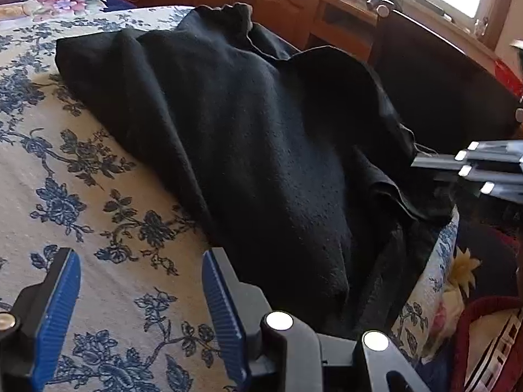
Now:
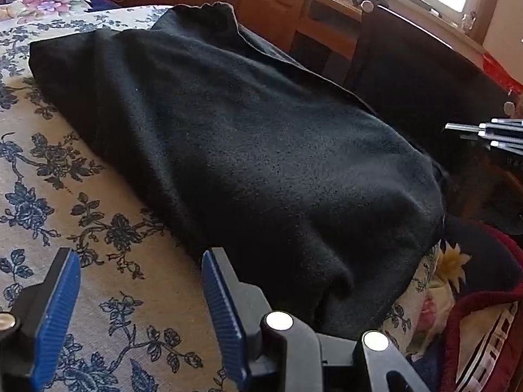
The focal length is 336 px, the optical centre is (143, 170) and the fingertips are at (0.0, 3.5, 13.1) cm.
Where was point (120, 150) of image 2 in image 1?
[151, 148]
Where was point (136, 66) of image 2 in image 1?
[160, 66]
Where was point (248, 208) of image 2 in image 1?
[264, 208]
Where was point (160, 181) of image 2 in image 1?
[189, 180]
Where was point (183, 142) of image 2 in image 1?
[206, 142]
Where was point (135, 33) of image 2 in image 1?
[160, 33]
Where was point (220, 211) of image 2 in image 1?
[239, 211]
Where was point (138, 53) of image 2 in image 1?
[163, 54]
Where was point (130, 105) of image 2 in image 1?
[159, 105]
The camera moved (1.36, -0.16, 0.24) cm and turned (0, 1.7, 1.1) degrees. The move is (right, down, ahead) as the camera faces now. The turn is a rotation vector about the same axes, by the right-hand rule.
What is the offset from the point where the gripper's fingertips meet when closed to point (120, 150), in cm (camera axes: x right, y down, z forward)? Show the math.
In image 1: (151, 148)
Lens distortion: small
Corrected for the turn = (151, 148) rotated by (0, -1.7, -1.1) degrees = (141, 148)
Parallax in x = 141 - 120 = 21 px
Pixels from centre = 141 - 143 = -2 px
Depth = (focal length * move right - pixels from centre * move ahead) / parallax = (336 * 1.36 - (-2) * 0.24) / 21 = (456.96 - (-0.48)) / 21 = 457.44 / 21 = 21.8 cm
Right of the camera = (x - centre x) * depth / focal length = (120 - 143) * 21.8 / 336 = -1.5 cm
Down from the camera = (y - centre y) * depth / focal length = (150 - 170) * 21.8 / 336 = -1.3 cm
Offset = (right, down, depth) - fingertips = (-1.5, -1.3, 21.8) - (0.0, 3.5, 13.1) = (-1.5, -4.8, 8.7) cm
Between the fingers? no
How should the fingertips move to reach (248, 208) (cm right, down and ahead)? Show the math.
In image 1: (264, 208)
Lens distortion: too large to triangulate
Depth ≈ 16.3 cm
Right of the camera ≈ 5.3 cm
Down from the camera ≈ 1.9 cm
Offset = (right, down, depth) - fingertips = (5.3, 1.9, 16.3) - (0.0, 3.5, 13.1) = (5.3, -1.6, 3.2) cm
Between the fingers? no
